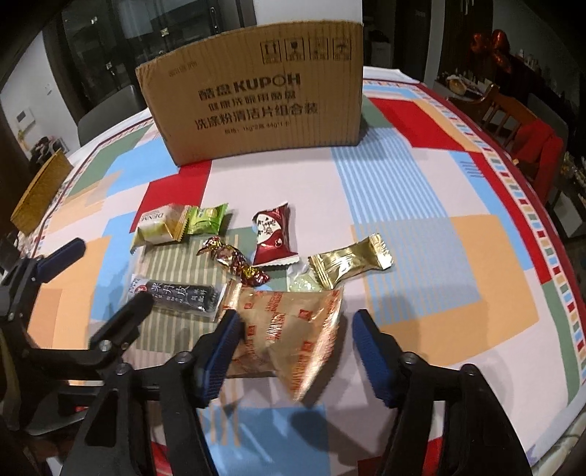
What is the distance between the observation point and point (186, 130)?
0.207 metres

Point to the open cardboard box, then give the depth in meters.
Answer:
(253, 91), 0.177 meters

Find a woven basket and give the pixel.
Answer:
(40,193)

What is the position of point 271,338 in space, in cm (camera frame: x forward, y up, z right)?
(10.3, -4.1, -1.2)

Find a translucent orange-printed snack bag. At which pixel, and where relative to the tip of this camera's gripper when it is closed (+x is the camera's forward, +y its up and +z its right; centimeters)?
(293, 329), offset (-2.7, 0.0, -0.3)

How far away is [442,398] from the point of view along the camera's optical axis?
0.056 meters

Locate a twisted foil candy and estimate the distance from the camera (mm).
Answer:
(234,262), 160 mm

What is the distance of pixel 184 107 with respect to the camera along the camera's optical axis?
18.1cm

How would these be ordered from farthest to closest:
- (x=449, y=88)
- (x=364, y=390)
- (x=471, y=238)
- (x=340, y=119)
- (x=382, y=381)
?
(x=449, y=88) > (x=340, y=119) > (x=471, y=238) > (x=364, y=390) > (x=382, y=381)

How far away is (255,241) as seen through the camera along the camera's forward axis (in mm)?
184

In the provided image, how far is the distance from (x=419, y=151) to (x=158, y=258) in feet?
1.049

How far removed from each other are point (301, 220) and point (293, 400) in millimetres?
140

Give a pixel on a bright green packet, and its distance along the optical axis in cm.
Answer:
[205, 219], 18.4 cm

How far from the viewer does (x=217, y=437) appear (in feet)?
0.349

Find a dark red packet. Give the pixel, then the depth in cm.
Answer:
(273, 236), 16.2 cm

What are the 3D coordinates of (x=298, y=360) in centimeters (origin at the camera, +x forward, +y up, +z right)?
(9.6, -5.0, 0.1)

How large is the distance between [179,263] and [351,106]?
0.741ft

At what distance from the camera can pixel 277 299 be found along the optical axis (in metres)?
0.118

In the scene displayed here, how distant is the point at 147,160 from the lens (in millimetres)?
289

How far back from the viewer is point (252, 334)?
0.111m

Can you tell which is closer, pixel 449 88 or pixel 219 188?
pixel 219 188

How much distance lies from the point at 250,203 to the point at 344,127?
0.132 m

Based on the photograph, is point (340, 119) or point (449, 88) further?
point (449, 88)
